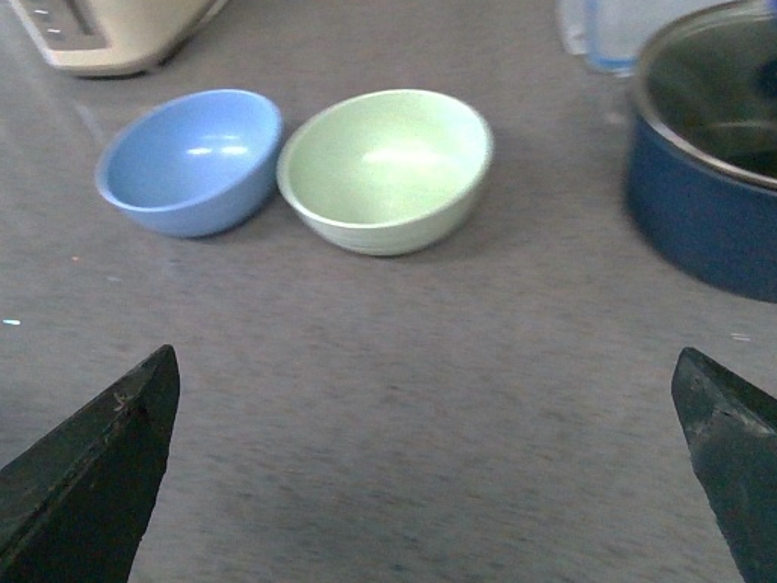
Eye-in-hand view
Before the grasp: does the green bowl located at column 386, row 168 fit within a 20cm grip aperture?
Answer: Yes.
